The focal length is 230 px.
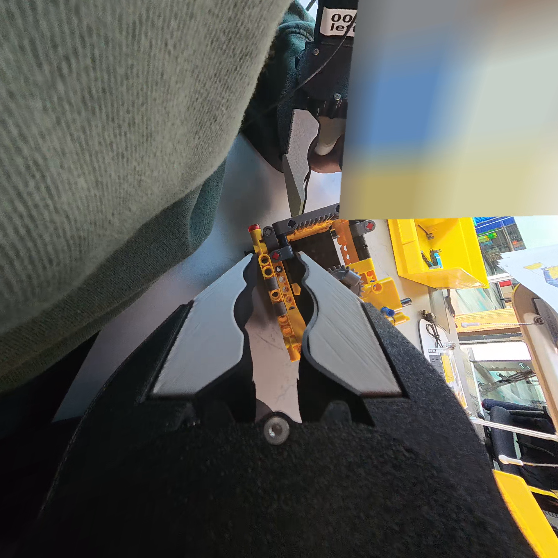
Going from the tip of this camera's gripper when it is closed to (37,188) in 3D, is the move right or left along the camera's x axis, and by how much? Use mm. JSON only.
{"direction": "left", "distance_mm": 47}

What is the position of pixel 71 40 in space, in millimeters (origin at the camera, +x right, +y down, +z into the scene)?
(-39, -45, 44)

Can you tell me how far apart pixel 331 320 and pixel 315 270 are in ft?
0.113

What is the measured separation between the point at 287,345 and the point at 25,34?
146 mm

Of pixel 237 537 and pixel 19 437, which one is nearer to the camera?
pixel 237 537

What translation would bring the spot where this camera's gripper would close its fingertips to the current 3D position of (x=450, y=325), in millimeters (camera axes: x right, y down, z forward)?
(458, 139, 470)

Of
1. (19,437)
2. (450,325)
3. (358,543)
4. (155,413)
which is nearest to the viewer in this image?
(358,543)

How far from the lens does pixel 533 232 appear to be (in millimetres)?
3303

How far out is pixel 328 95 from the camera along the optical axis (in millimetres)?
198

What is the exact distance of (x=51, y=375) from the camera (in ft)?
0.393

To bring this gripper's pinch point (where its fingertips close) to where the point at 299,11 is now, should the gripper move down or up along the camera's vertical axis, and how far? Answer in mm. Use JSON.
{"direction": "up", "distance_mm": 284}

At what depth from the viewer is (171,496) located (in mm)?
42

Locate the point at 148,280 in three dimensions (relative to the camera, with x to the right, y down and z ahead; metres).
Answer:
(-0.073, 0.001, 0.130)

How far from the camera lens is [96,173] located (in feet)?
0.177

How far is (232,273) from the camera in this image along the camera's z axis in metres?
0.113

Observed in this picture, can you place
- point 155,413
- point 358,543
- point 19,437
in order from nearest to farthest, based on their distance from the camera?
point 358,543 → point 155,413 → point 19,437

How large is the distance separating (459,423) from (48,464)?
0.156 metres

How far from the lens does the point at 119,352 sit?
141 mm

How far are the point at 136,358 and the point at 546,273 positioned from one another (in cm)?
54.2

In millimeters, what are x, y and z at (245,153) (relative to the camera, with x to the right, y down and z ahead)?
(-38, -143, 265)

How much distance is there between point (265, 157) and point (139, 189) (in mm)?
250

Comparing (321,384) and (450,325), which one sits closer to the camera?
(321,384)

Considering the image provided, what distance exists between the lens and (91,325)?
0.402 feet

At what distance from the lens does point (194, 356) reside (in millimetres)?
73

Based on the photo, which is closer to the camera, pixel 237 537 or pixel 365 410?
pixel 237 537

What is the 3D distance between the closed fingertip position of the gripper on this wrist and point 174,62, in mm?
107
